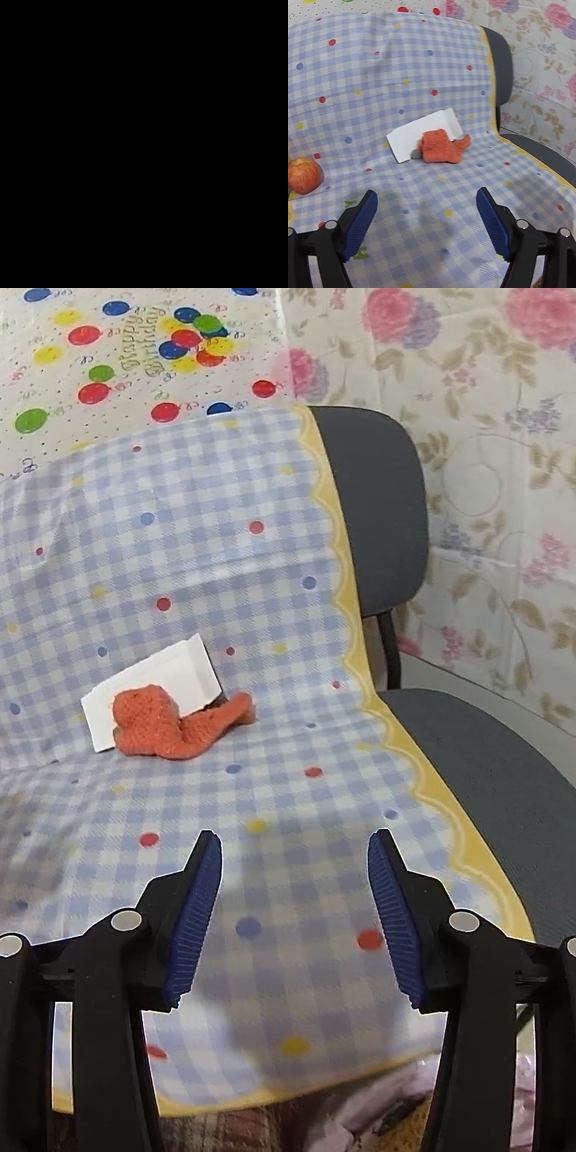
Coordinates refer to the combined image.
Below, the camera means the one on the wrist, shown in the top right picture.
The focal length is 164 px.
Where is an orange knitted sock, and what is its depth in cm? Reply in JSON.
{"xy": [443, 148], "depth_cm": 32.7}
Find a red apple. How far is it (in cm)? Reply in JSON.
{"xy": [303, 175], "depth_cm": 23.8}
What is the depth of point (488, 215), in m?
0.088
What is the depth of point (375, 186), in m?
0.275
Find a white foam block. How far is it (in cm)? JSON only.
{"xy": [416, 134], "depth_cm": 36.6}
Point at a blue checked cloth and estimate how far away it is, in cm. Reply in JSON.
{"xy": [379, 78], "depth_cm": 29.6}
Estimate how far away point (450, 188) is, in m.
0.273
